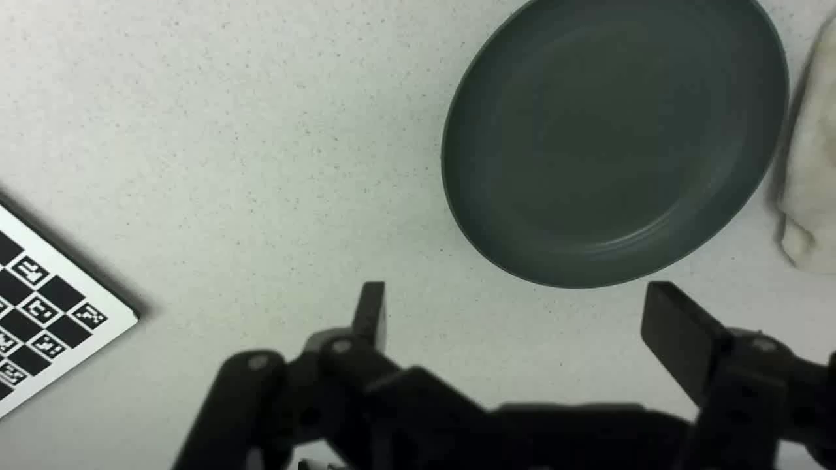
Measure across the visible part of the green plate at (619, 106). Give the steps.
Physical size: about 26.7 cm
Edges: (443, 143), (775, 143)
Apparent size = 775 - 443 = 332 px
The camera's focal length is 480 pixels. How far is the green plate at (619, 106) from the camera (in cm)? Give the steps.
Depth = focal length * physical size / apparent size = 480 * 26.7 / 332 = 38.6 cm
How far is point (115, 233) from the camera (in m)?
0.422
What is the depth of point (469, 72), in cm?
34.0
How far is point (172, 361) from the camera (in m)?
0.501
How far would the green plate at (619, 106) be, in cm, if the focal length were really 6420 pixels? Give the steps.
Depth = focal length * physical size / apparent size = 6420 * 26.7 / 332 = 516.3 cm
